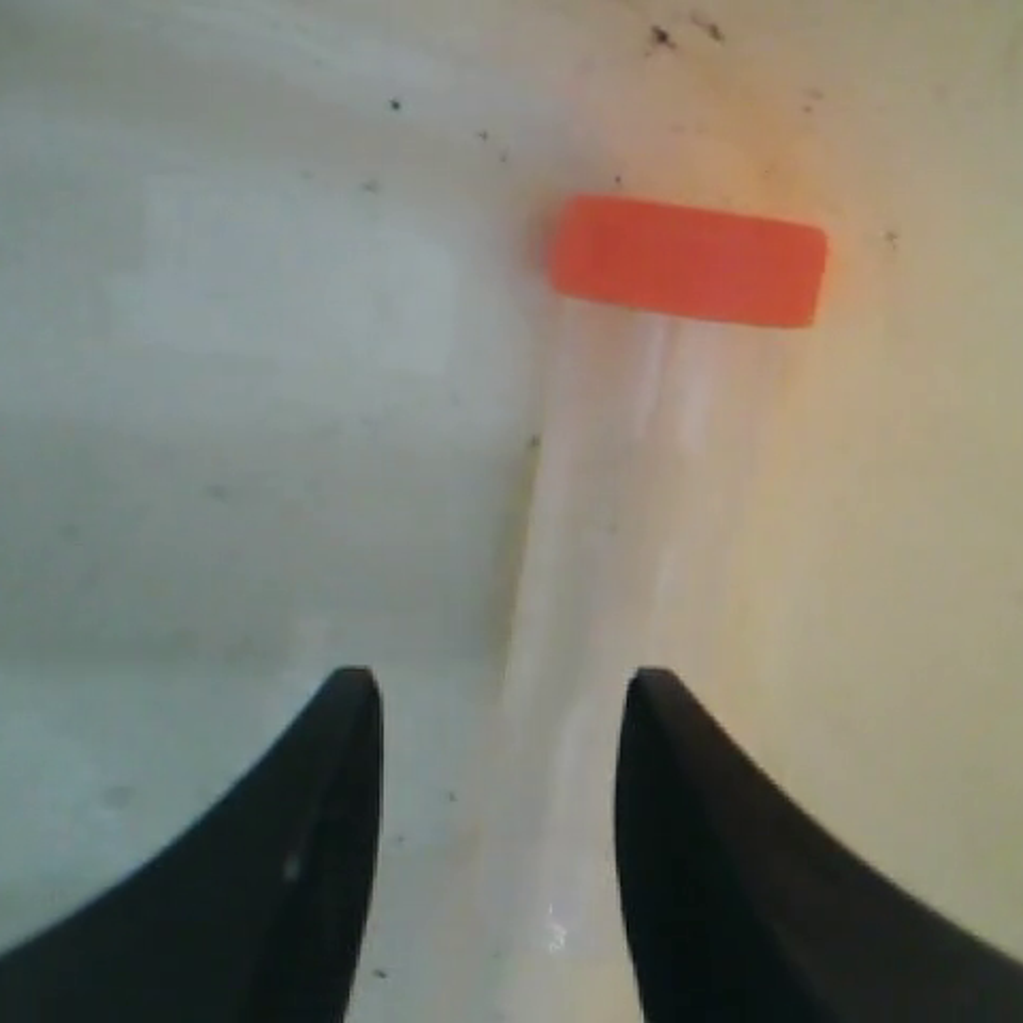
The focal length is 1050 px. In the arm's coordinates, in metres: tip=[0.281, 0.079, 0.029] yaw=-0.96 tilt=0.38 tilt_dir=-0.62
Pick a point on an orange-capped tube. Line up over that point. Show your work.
Orange-capped tube: pixel (582, 536)
Where the gripper would land: (427, 642)
Gap right in the image ≈ 0.023 m
Gap up in the image ≈ 0.013 m
Image right, in the arm's axes = (cos(yaw), sin(yaw)) = (cos(-0.96), sin(-0.96)) = (0.574, -0.819)
Image up, in the arm's axes = (-sin(yaw), cos(yaw)) = (0.819, 0.574)
Move = gap right × image right + gap up × image up = 0.023 × (0.574, -0.819) + 0.013 × (0.819, 0.574) = (0.024, -0.011) m
Goal = tip + move = (0.281, 0.079) + (0.024, -0.011) = (0.305, 0.068) m
Length of the move = √(0.024² + (-0.011)²) = 0.026 m
Lined up before the move (within 0.02 m)? 0.026 ≥ 0.02, so no
